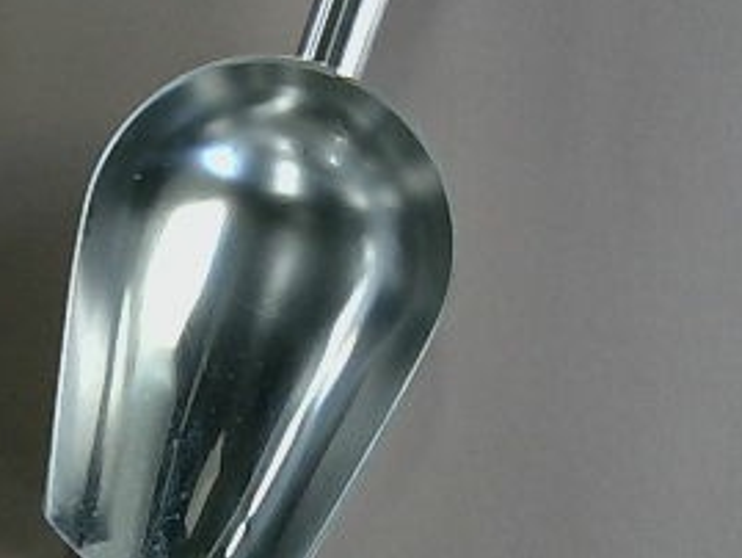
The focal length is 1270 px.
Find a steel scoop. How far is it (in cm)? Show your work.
Location: (266, 230)
Edges: (131, 118), (442, 190)
Apparent size = sqrt((442 - 131)^2 + (190 - 118)^2) = 319 px
Physical size ≈ 8.1 cm
Depth = focal length * physical size / apparent size = 1270 * 8.1 / 319 = 32.2 cm
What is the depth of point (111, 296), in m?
0.336
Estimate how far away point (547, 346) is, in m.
0.361
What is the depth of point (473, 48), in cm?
37.1
